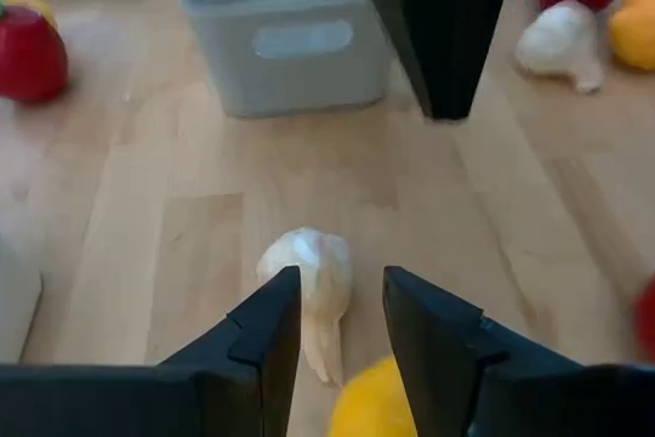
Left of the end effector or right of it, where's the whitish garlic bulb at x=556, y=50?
right
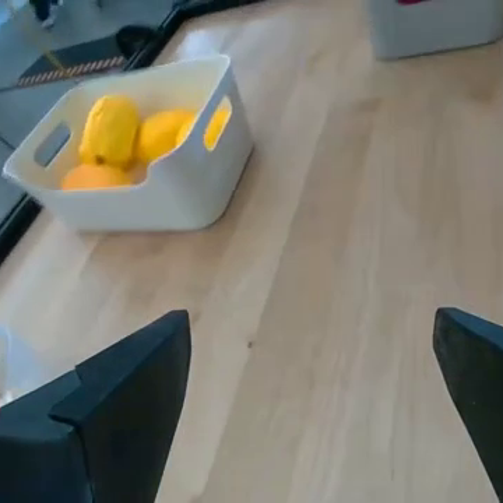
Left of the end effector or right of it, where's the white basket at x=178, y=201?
left
